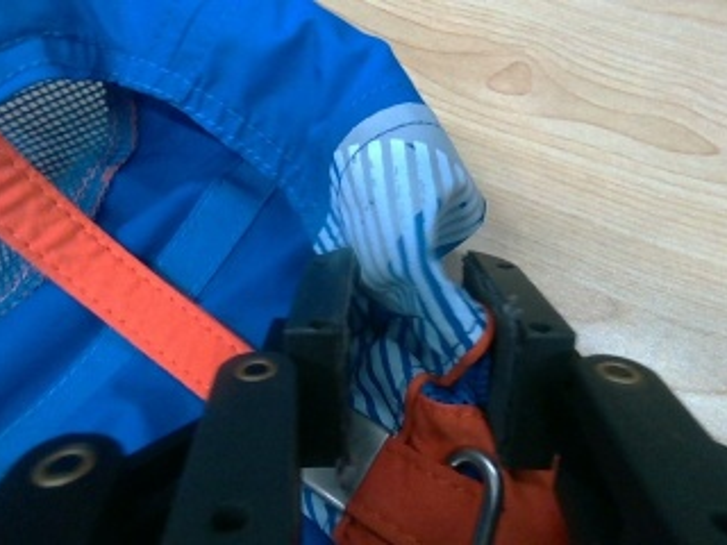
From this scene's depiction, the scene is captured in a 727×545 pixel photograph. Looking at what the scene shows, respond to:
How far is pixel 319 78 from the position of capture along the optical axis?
0.085m

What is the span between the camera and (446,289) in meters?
0.081

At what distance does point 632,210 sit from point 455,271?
2.17 inches

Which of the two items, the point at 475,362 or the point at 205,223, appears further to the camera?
the point at 205,223

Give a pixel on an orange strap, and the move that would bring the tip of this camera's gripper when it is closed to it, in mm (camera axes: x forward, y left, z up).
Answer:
(80, 248), offset (-22, 60, 11)

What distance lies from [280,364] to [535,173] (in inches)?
3.71

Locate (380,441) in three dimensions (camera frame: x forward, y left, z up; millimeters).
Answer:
(76, -3, -26)

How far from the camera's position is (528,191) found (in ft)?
0.423

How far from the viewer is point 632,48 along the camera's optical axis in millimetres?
152

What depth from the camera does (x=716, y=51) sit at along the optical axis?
0.151 meters

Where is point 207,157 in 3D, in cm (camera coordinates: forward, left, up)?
(11.4, 3.6, 2.7)

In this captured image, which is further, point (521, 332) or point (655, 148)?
point (655, 148)

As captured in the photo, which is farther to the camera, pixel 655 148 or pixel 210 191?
pixel 655 148

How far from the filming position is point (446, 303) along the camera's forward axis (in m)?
0.080

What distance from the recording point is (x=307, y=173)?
93mm

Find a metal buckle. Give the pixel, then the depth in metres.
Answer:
(480, 482), 0.072 metres

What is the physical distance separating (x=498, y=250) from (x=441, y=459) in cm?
6.1

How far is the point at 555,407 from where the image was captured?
73 mm
